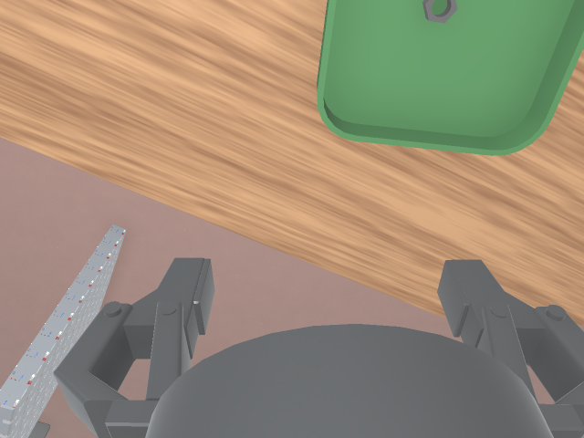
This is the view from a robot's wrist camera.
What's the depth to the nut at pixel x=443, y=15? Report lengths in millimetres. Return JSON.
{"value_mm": 299}
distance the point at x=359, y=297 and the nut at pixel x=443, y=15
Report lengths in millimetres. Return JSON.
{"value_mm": 1462}
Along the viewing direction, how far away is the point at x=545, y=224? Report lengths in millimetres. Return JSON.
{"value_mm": 401}
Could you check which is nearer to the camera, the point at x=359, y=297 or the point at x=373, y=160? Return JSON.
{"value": "point at x=373, y=160"}
